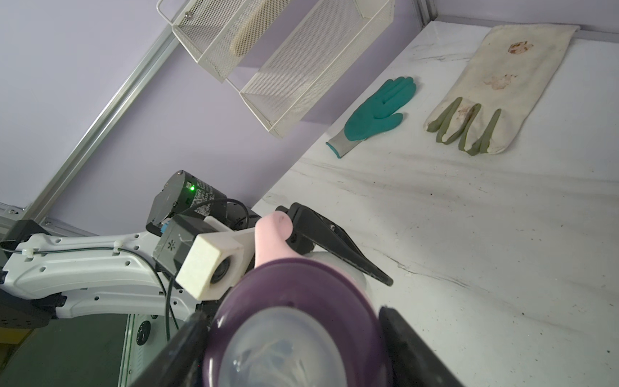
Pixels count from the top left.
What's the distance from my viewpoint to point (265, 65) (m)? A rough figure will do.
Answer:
0.53 meters.
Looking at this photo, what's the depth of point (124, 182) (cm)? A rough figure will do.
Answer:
56 centimeters.
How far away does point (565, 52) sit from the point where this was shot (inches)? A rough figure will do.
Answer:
16 inches.
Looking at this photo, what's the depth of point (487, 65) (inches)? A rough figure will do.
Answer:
19 inches.
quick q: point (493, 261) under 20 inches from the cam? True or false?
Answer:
True.
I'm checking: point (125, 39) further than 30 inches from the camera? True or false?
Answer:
False.
